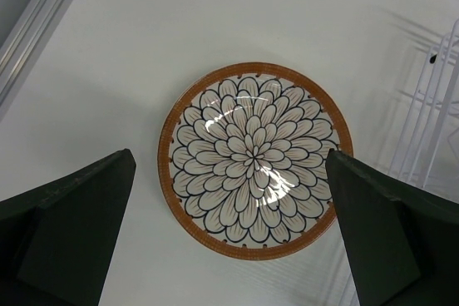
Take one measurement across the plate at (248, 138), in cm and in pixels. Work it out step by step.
Real size: about 20.6 cm
Edge pixels: (226, 254), (278, 66)
Size in pixels = sqrt((278 - 226)^2 + (254 - 66)^2) = 195 px
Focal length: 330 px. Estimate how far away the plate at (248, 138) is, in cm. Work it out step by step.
Distance = focal length * real size / size in pixels = 330 * 20.6 / 195 = 34.9 cm
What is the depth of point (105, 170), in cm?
12.0
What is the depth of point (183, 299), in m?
0.340
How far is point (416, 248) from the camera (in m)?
0.075
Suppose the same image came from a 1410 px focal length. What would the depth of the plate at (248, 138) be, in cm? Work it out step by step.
Distance = focal length * real size / size in pixels = 1410 * 20.6 / 195 = 149.0 cm
